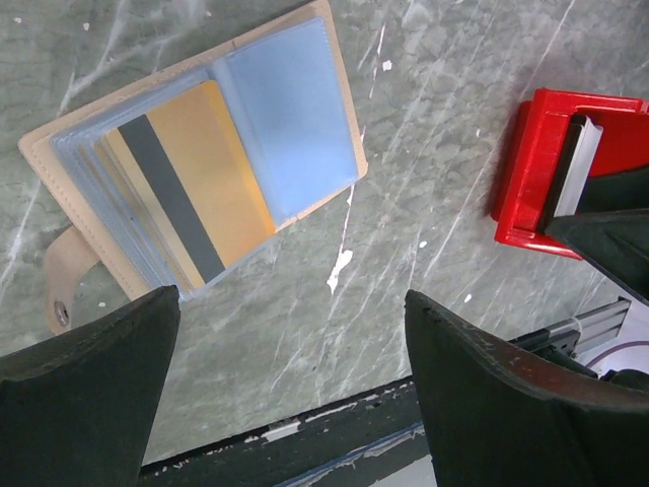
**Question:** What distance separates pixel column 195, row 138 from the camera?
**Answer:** That's 19.2 cm.

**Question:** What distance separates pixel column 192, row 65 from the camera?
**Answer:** That's 19.5 cm.

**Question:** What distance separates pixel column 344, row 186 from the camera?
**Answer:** That's 26.2 cm.

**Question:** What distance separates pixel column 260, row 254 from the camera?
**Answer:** That's 26.0 cm.

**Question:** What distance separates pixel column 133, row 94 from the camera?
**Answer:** That's 18.7 cm.

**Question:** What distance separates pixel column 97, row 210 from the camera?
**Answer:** That's 18.9 cm.

